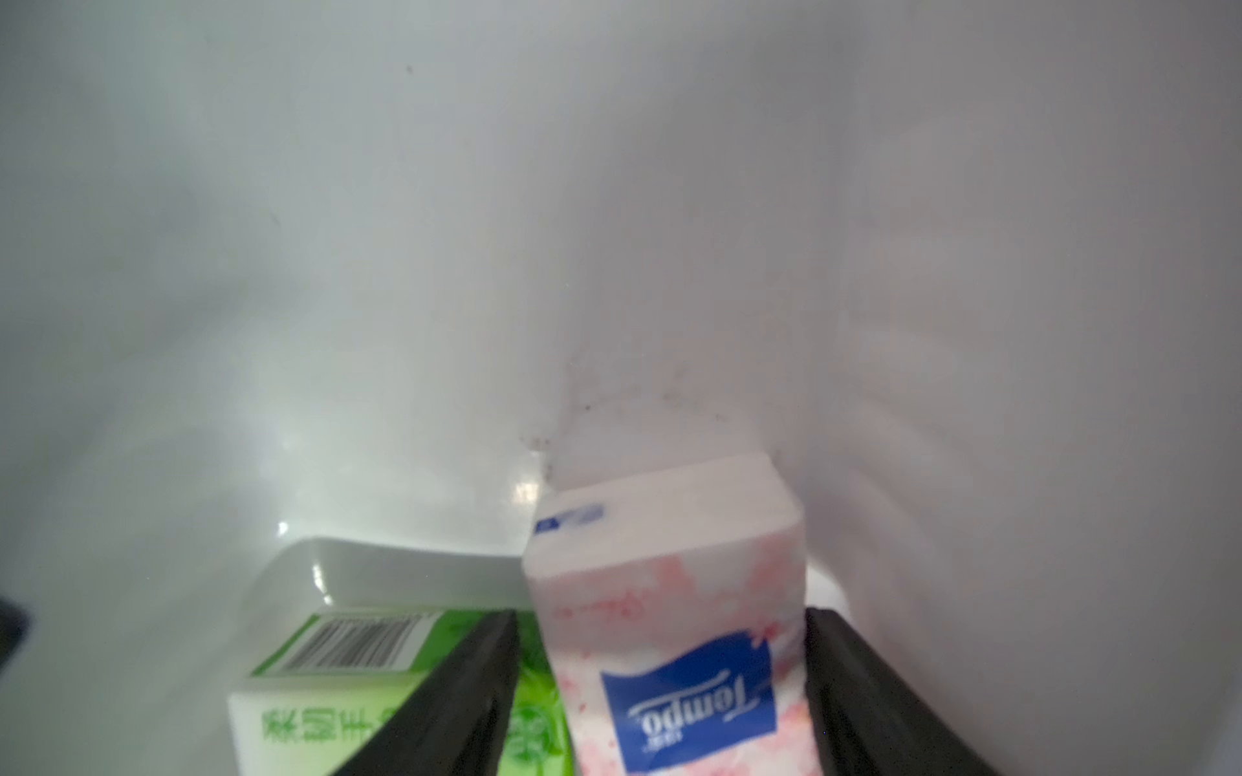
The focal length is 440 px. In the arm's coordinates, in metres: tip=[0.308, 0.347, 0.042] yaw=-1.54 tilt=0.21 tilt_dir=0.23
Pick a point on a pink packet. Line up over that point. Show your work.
Pink packet: pixel (686, 698)
Where the gripper would land: (654, 642)
Error right in the image ≈ 0.006 m
Error up in the image ≈ -0.003 m
Image right, in the arm's axes = (cos(yaw), sin(yaw)) = (cos(-1.54), sin(-1.54)) = (0.031, -1.000)
Image up, in the arm's axes = (-sin(yaw), cos(yaw)) = (1.000, 0.031)
Move = error right × image right + error up × image up = 0.006 × (0.031, -1.000) + (-0.003) × (1.000, 0.031) = (-0.003, -0.006) m
Goal = tip + move = (0.308, 0.347) + (-0.003, -0.006) = (0.305, 0.341) m
Length of the move = √((-0.003)² + (-0.006)²) = 0.007 m
Lined up before the move (within 0.02 m)? 0.007 < 0.02, so yes
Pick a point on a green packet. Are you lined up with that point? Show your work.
Green packet: pixel (337, 672)
Where the gripper would land: (654, 642)
Error right in the image ≈ -0.067 m
Error up in the image ≈ -0.005 m
Image right, in the arm's axes = (cos(yaw), sin(yaw)) = (cos(-1.54), sin(-1.54)) = (0.031, -1.000)
Image up, in the arm's axes = (-sin(yaw), cos(yaw)) = (1.000, 0.031)
Move = error right × image right + error up × image up = -0.067 × (0.031, -1.000) + (-0.005) × (1.000, 0.031) = (-0.007, 0.067) m
Goal = tip + move = (0.308, 0.347) + (-0.007, 0.067) = (0.301, 0.414) m
Length of the move = √((-0.007)² + 0.067²) = 0.067 m
Lined up (within 0.02 m)? 0.067 ≥ 0.02, so no
